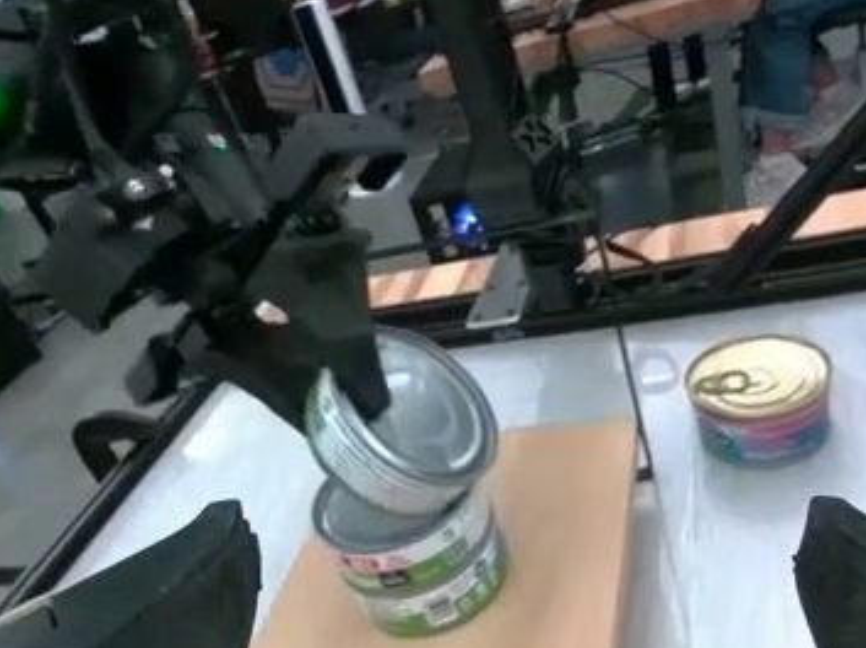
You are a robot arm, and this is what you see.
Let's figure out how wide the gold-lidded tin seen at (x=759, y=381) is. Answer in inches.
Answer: It measures about 3.2 inches.
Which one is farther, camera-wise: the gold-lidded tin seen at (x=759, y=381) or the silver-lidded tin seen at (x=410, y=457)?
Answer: The gold-lidded tin is further.
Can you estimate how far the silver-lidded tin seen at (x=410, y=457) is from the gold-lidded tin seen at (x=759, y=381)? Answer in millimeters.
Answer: Somewhere around 270 millimeters.
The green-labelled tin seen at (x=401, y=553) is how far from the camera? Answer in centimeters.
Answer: About 37.5 centimeters.
